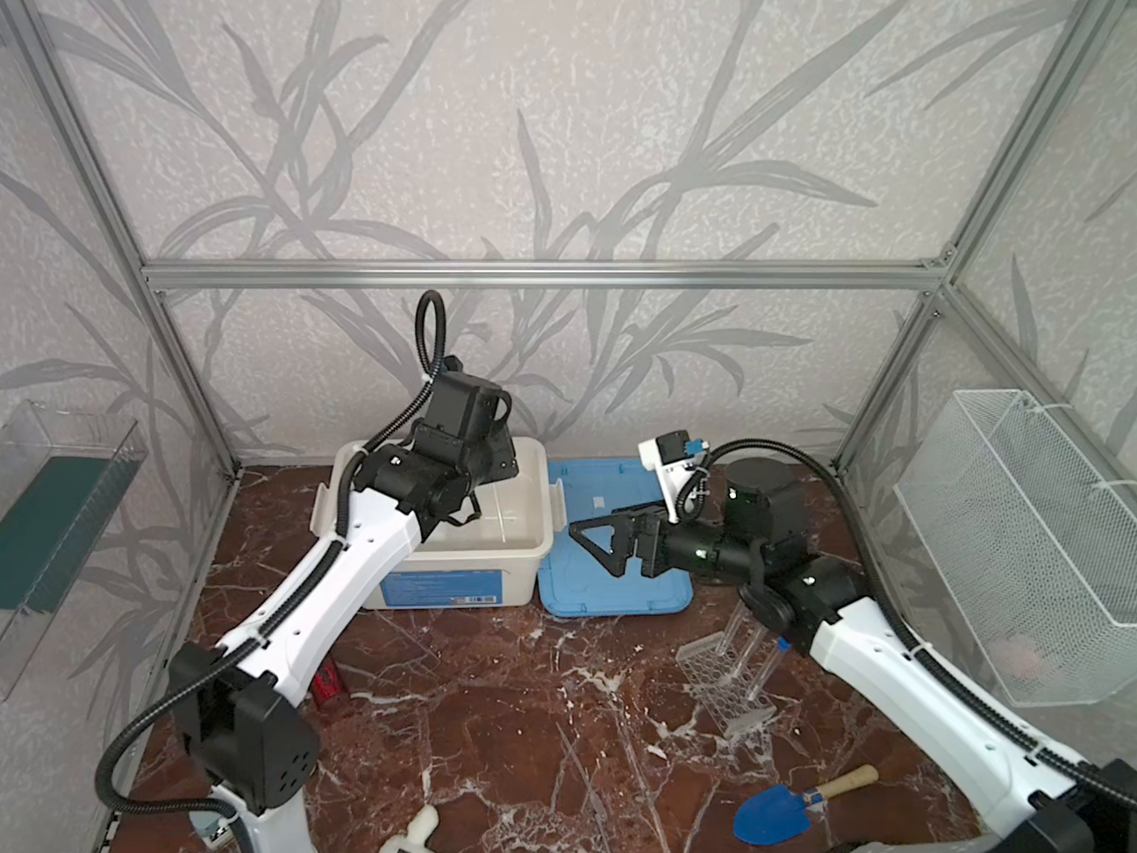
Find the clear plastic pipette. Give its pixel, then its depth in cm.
(597, 802), 84.0 cm
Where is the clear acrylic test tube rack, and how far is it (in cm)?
(732, 672), 93.8 cm
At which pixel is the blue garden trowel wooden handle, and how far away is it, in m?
(774, 815), 0.841 m
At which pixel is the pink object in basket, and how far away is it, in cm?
(1019, 655), 73.9 cm
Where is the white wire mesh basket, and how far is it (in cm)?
(1076, 603), 62.8 cm
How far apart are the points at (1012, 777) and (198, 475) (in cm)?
121.9
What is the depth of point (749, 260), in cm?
97.4
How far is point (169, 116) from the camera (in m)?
0.816
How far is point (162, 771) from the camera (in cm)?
87.3
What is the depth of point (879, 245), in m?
0.955
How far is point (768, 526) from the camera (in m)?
0.574
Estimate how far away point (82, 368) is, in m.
0.868
